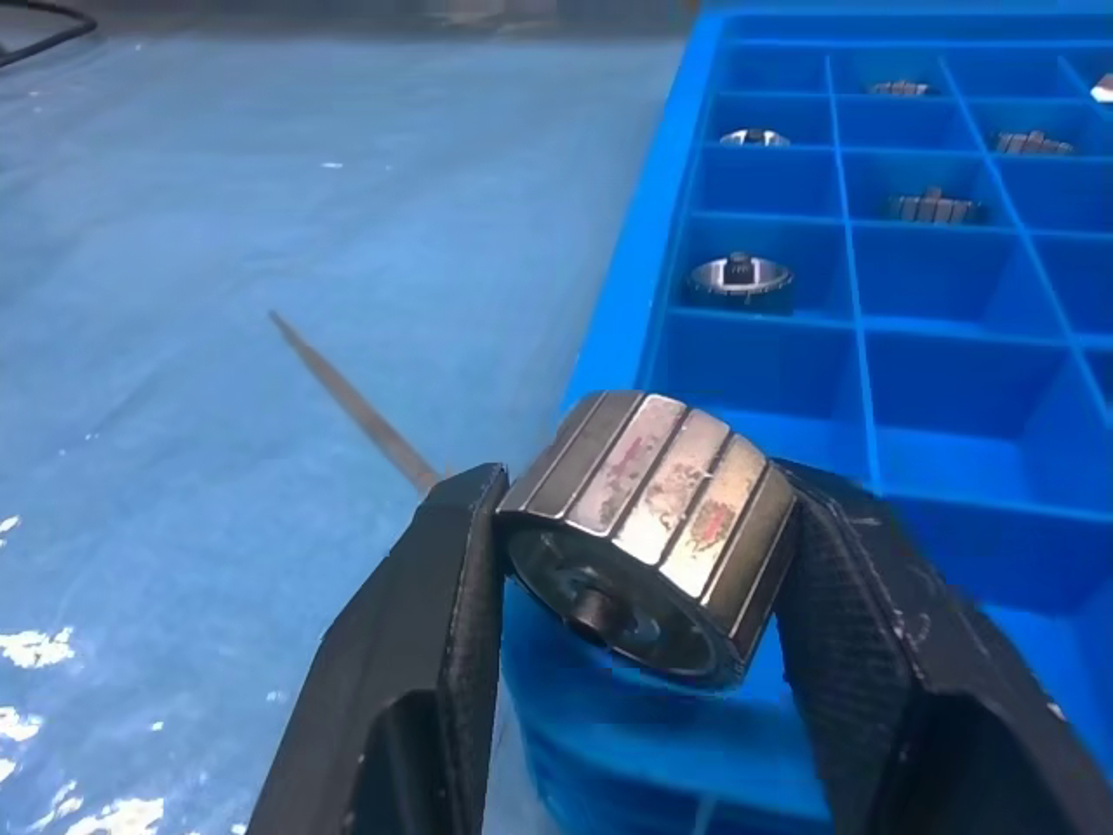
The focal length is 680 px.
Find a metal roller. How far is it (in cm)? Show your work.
Pixel: (647, 526)
Edges: (530, 468), (776, 591)
Apparent span = sqrt((776 - 530)^2 + (591 - 468)^2) = 275 px
Real span: about 3.2 cm
Depth = focal length * real span / apparent span = 680 * 3.2 / 275 = 7.9 cm
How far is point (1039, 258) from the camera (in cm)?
20.1
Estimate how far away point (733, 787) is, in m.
0.084
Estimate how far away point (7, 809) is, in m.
0.145
